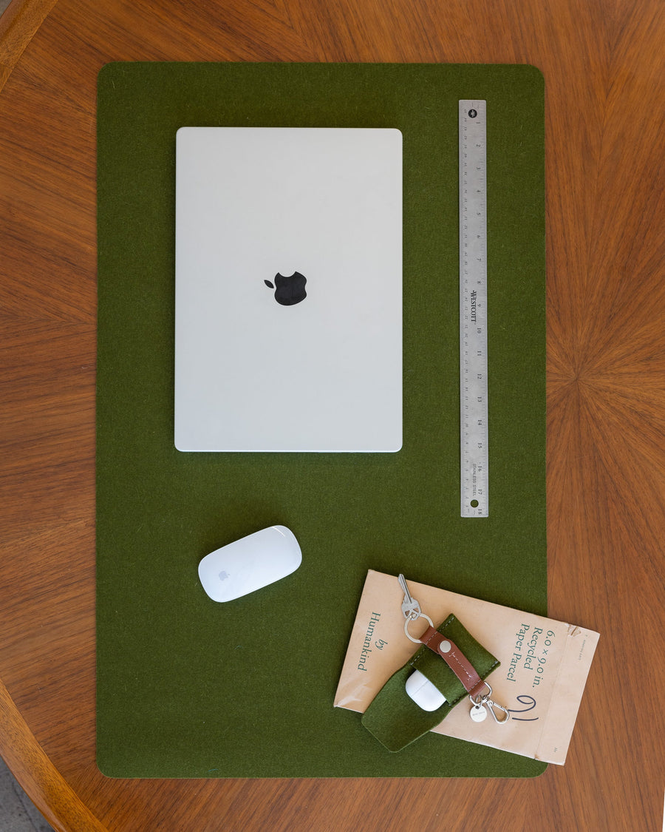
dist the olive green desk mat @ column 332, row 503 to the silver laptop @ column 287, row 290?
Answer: My estimate is 9 inches.
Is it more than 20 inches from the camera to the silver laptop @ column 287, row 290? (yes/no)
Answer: Yes
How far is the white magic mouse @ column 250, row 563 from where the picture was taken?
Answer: Around 31 inches.
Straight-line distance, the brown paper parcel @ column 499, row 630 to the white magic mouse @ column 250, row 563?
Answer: Straight line: 11 inches.
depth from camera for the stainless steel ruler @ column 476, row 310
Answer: 32 inches or so.
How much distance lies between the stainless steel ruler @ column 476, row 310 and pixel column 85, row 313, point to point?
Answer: About 17 inches.
